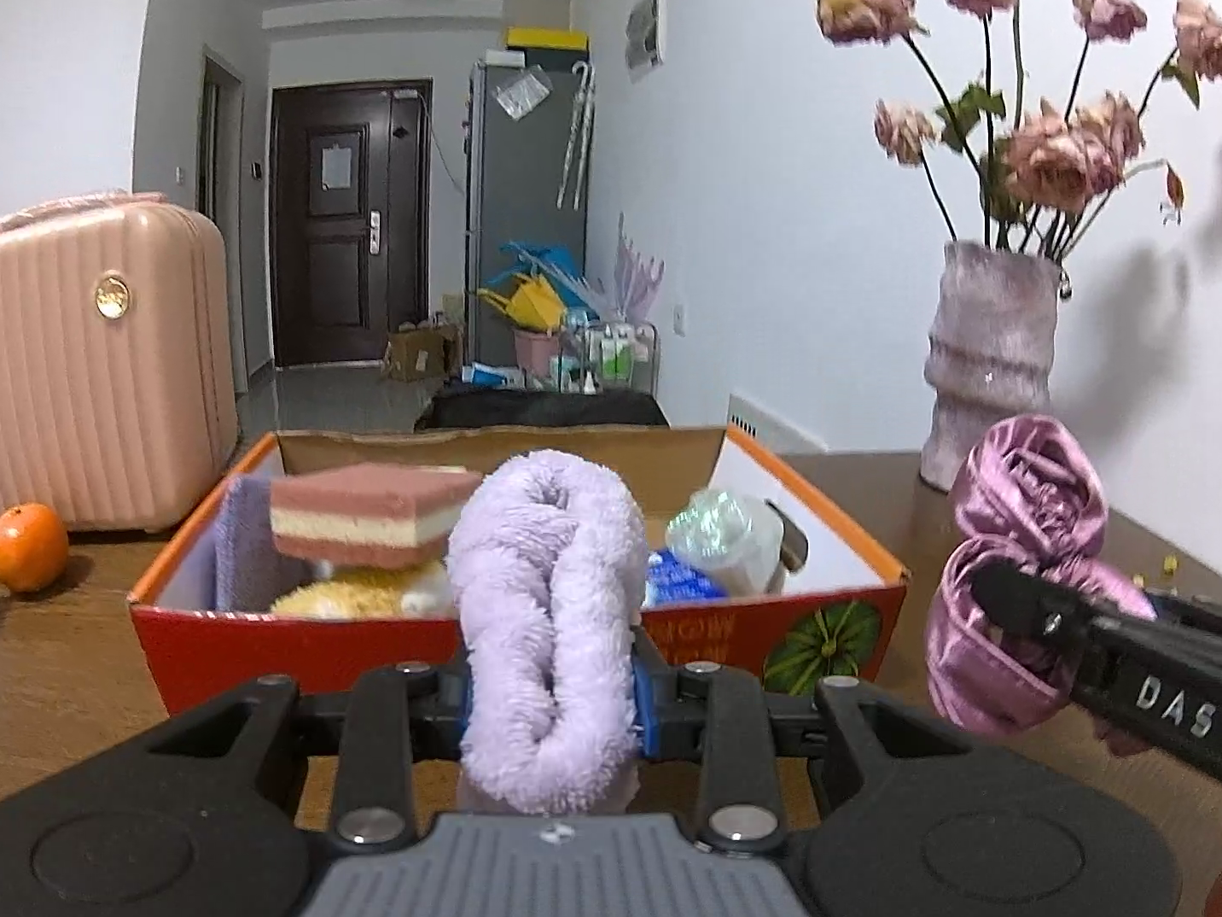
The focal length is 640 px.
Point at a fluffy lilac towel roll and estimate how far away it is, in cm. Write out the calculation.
Position in the image: (547, 595)
Edge pixels: (461, 630), (632, 634)
Size in the image = sqrt((632 - 461)**2 + (634 - 630)**2) = 171 px
Actual size ~ 3.4 cm
Depth = focal length * actual size / size in the image = 640 * 3.4 / 171 = 12.7 cm
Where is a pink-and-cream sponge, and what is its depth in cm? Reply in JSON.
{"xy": [368, 514], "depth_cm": 24.7}
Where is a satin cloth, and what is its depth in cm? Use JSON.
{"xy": [1036, 498], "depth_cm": 16.0}
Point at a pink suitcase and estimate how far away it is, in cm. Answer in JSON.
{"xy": [61, 365], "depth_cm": 32.7}
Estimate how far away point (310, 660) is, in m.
0.216
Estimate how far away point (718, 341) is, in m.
1.585
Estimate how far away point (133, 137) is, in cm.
183.9
